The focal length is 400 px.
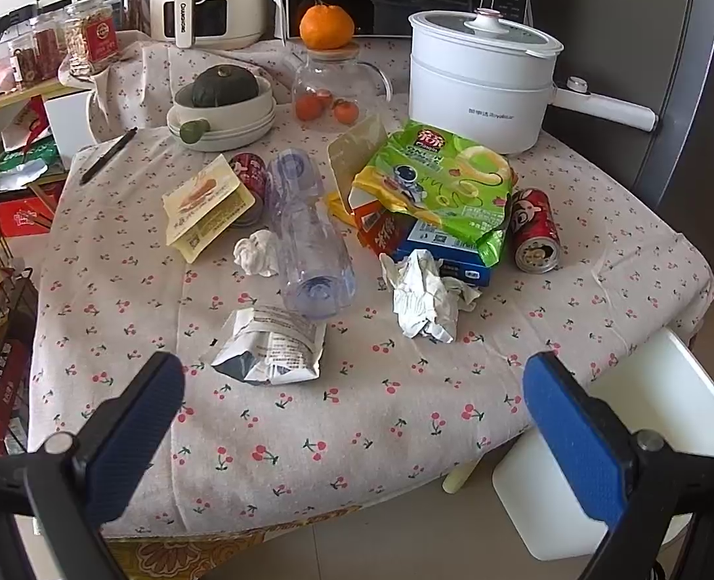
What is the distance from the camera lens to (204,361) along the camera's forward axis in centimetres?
30.4

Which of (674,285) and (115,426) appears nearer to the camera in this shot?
(115,426)

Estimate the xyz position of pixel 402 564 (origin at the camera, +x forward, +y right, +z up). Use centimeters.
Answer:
(45.7, 6.2, -37.9)

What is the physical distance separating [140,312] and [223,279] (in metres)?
0.09

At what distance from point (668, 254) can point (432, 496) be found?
463mm

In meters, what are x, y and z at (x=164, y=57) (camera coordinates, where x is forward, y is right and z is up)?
(0.580, -0.352, 0.411)

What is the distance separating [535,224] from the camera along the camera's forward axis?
373mm

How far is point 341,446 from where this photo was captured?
26.8 centimetres

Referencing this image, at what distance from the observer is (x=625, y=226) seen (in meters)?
0.45

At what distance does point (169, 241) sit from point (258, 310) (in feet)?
0.41

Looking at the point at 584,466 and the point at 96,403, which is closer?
the point at 584,466

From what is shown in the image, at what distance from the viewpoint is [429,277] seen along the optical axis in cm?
32.3

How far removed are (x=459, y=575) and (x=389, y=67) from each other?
84.6 cm

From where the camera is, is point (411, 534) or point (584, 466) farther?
point (411, 534)

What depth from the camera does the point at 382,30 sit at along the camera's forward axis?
1.981 ft

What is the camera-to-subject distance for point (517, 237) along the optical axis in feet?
1.25

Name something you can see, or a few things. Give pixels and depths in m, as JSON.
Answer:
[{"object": "crumpled foil packet", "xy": [272, 345], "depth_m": 0.289}, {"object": "bench", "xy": [370, 420], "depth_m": 0.280}]

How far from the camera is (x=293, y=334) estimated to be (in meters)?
0.30
